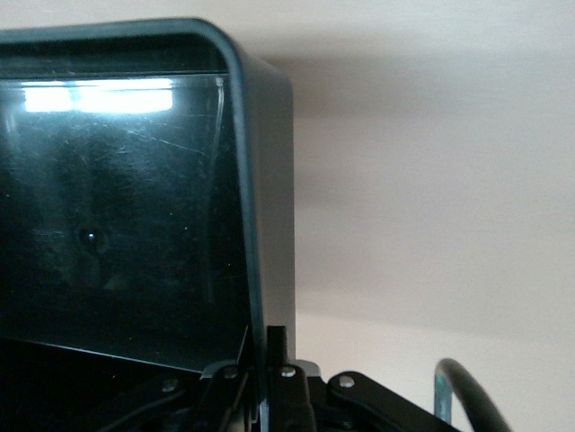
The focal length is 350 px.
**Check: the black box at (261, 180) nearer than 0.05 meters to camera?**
nope

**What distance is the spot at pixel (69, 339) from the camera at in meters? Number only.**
0.289

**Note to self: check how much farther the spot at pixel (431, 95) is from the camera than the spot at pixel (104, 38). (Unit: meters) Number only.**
0.158

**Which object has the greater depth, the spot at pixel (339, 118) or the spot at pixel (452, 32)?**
spot at pixel (339, 118)

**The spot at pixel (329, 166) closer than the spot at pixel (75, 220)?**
nope

